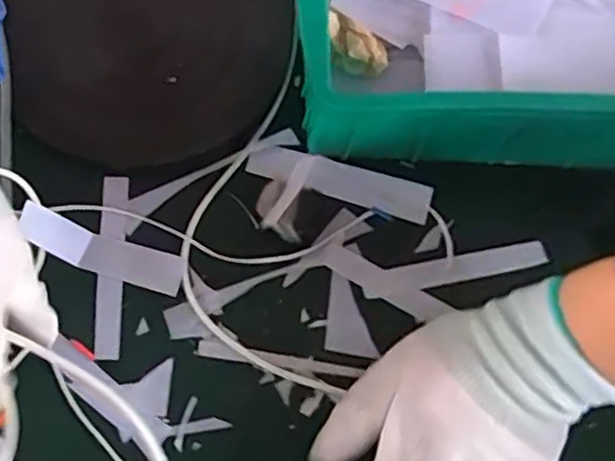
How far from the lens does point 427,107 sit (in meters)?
0.364

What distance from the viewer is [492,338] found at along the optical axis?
13.31 inches

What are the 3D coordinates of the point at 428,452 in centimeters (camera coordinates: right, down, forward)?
(5.2, 10.0, 32.2)

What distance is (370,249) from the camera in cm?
40.2

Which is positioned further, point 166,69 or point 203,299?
point 166,69

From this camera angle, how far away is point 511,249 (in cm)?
42.0

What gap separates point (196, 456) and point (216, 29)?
26.2cm

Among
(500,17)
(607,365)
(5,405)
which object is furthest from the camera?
(500,17)

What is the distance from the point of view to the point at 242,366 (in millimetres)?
361

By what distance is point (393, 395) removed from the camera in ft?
1.117

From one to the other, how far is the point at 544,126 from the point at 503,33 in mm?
57

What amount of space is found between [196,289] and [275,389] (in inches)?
2.71

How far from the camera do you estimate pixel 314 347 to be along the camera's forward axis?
1.226ft

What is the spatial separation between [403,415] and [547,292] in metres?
0.089

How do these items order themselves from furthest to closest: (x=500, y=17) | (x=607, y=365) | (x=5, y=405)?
(x=500, y=17) → (x=607, y=365) → (x=5, y=405)

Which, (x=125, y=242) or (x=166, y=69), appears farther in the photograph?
(x=166, y=69)

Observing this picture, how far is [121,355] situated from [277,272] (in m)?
0.100

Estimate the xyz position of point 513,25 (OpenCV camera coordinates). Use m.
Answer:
(0.114, -0.119, 0.404)

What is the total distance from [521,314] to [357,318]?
8.3 cm

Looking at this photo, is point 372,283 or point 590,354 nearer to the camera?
point 590,354

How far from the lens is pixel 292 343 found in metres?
0.373

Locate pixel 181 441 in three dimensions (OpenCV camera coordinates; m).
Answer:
(-0.066, 0.110, 0.341)

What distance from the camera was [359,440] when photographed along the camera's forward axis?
1.105 ft
